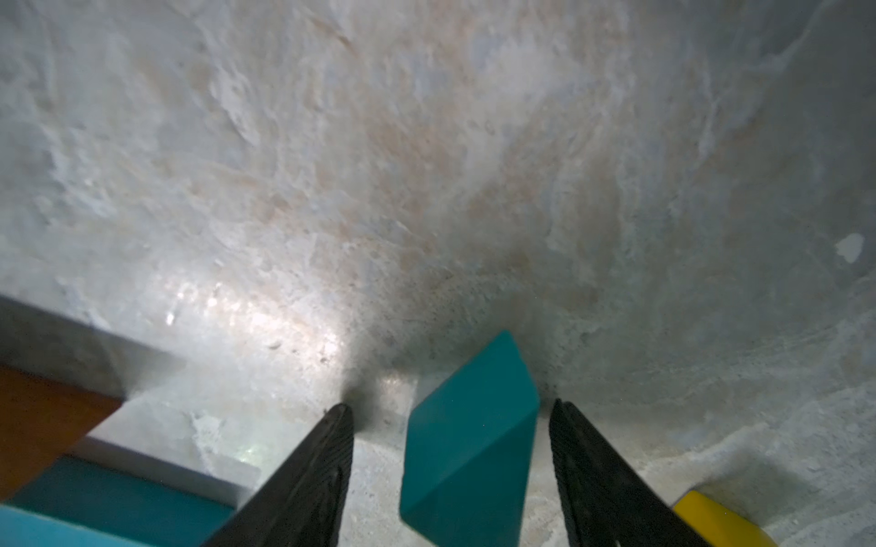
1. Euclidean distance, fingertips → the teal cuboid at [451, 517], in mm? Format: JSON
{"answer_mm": 20}
